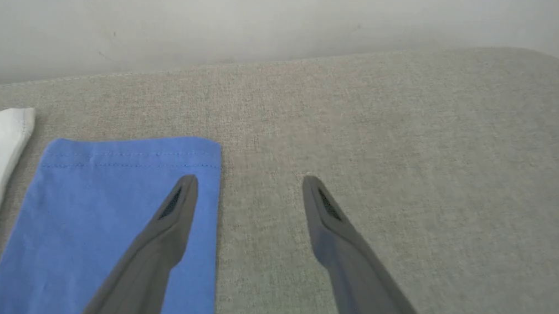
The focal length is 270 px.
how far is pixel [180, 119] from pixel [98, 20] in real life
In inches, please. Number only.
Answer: 6.2
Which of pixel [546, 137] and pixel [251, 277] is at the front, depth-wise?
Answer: pixel [251, 277]
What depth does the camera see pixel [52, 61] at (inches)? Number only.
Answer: 10.9
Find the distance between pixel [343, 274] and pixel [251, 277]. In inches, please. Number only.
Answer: 3.6
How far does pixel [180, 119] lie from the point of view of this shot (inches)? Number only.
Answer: 7.4
